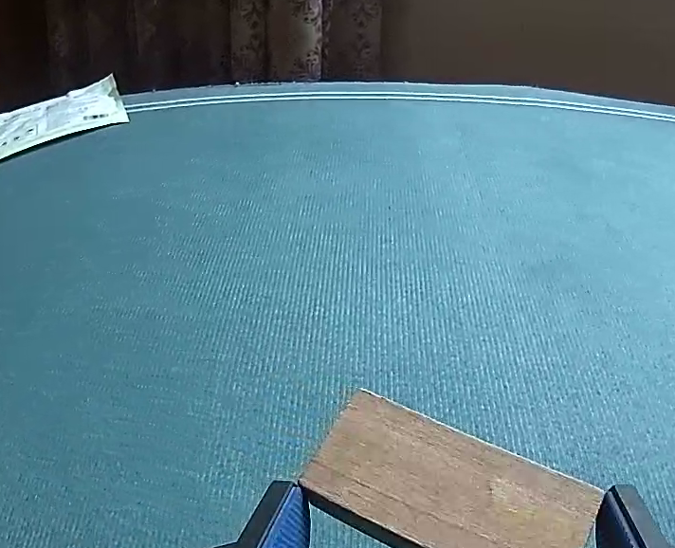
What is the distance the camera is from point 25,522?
6.75 inches

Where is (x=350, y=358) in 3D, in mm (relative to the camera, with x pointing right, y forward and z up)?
(5, 231, -34)

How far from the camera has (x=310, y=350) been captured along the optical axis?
0.235 meters

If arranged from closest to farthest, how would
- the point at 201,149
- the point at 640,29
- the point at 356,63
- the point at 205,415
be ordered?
the point at 205,415
the point at 201,149
the point at 640,29
the point at 356,63

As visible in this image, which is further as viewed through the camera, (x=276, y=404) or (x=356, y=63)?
(x=356, y=63)

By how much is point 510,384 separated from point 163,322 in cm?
15.1

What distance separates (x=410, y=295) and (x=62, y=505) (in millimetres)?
172

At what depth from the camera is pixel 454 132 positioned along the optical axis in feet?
1.333

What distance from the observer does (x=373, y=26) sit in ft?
2.748

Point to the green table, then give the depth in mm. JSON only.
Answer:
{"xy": [353, 265], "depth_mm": 281}

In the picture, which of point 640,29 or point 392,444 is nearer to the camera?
point 392,444

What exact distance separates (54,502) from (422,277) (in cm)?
18.7

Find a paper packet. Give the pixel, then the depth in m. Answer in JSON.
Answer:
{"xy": [45, 135], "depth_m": 0.427}

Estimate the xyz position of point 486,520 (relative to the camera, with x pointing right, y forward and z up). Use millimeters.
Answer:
(28, 102, -47)

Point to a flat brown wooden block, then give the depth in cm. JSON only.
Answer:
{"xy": [453, 500], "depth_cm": 10.7}

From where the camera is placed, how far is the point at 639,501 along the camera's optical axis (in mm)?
94

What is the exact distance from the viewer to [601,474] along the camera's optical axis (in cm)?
17.9

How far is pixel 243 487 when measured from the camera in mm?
184

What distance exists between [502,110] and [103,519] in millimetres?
405

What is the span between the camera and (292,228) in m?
0.308
